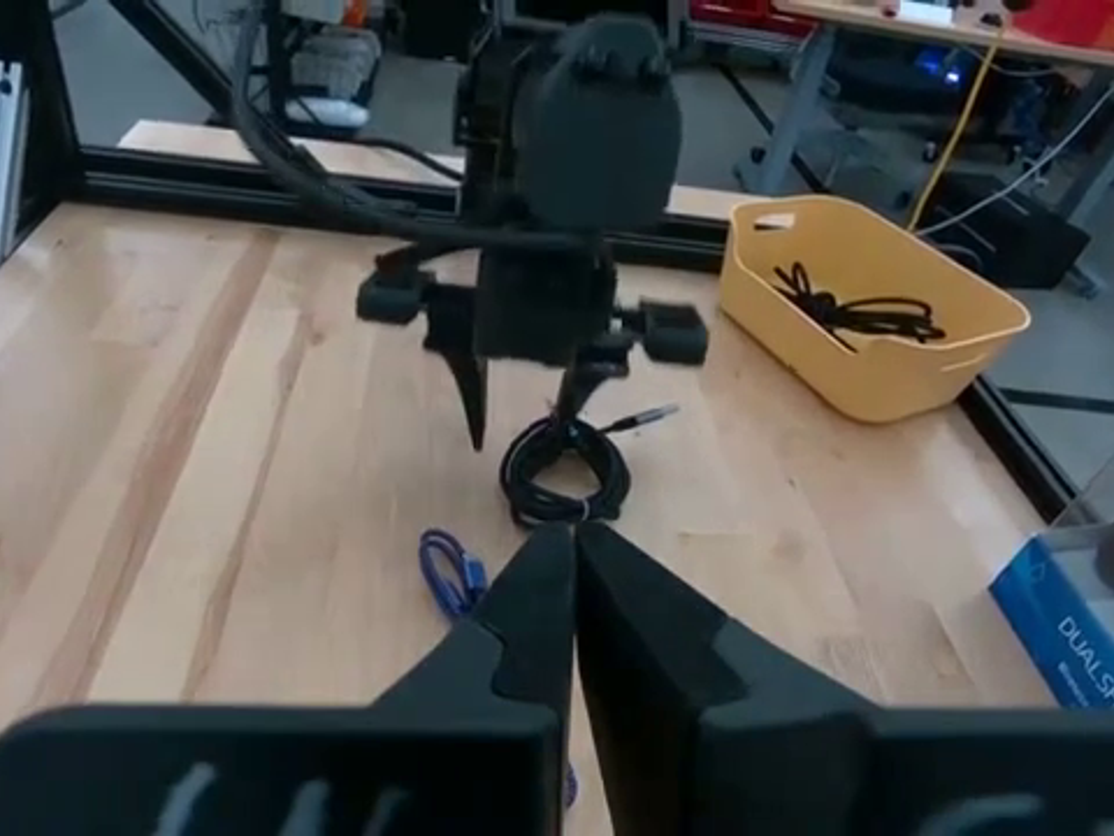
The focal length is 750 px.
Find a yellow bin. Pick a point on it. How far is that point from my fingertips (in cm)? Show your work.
Where the fingertips would meet: pixel (568, 546), depth ≈ 10.9 cm
Yellow bin: pixel (897, 379), depth ≈ 48.7 cm
Forward = object depth - fingertip depth = 48.7 - 10.9 = 37.8 cm
Right of the fingertips ≈ 25.2 cm
Down from the fingertips ≈ -4.5 cm
Straight-line distance = √(forward² + right² + down²) = √(37.8² + 25.2² + (-4.5)²) = 45.7 cm
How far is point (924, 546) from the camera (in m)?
0.436
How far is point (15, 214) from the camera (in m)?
0.551
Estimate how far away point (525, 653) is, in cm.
6.5
